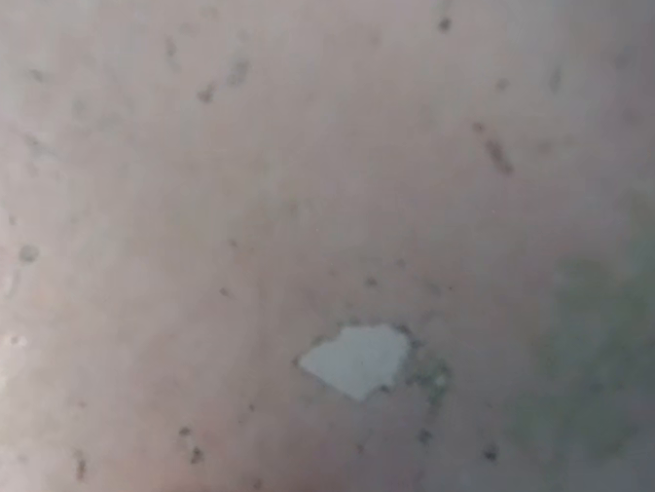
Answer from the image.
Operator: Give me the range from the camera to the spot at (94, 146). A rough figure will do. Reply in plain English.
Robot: Along the camera's viewing axis, the spot at (94, 146) is 67 mm out.
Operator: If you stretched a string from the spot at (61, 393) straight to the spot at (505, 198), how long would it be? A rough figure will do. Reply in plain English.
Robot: distance from the spot at (61, 393) to the spot at (505, 198) is roughly 55 mm
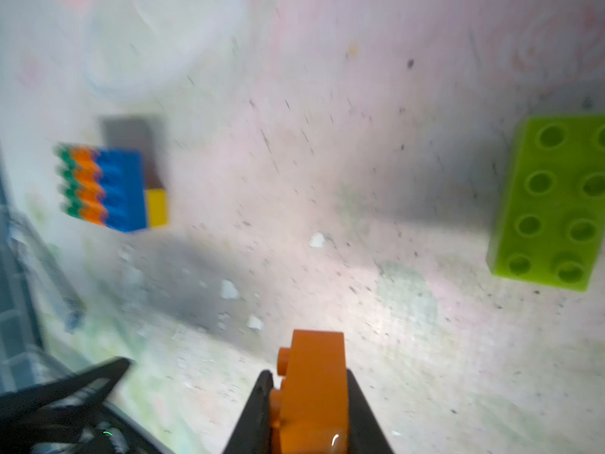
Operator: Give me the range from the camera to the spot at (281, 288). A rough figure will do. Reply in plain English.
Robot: Along the camera's viewing axis, the spot at (281, 288) is 193 mm out.
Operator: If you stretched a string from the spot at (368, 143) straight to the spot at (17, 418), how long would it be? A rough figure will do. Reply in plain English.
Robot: distance from the spot at (368, 143) to the spot at (17, 418) is roughly 272 mm
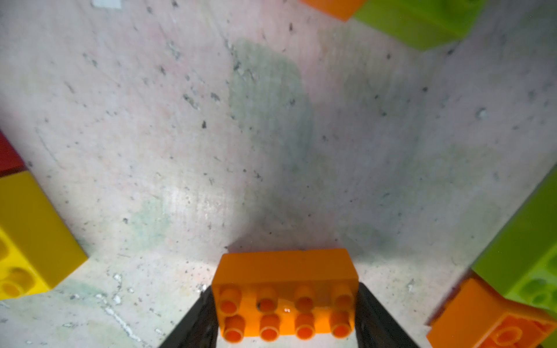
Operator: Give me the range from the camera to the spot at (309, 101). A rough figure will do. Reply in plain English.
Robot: Along the camera's viewing axis, the spot at (309, 101) is 79 mm out.
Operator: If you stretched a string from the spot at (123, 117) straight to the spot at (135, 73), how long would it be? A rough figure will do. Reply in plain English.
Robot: distance from the spot at (123, 117) to the spot at (135, 73) is roughly 18 mm
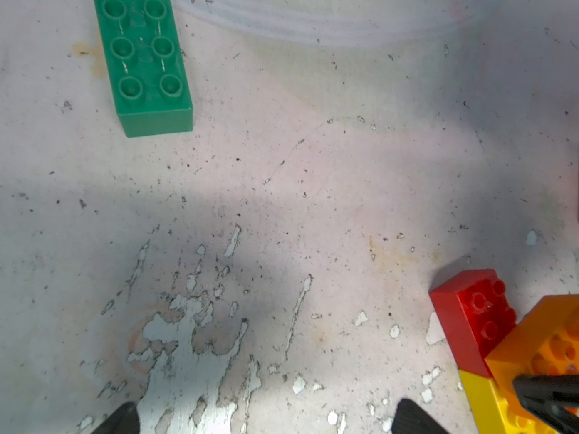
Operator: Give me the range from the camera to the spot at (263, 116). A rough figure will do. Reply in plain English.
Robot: Along the camera's viewing axis, the spot at (263, 116) is 158 mm out.
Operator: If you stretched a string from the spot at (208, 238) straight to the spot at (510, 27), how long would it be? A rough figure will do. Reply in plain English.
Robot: distance from the spot at (208, 238) to the spot at (510, 27) is roughly 266 mm
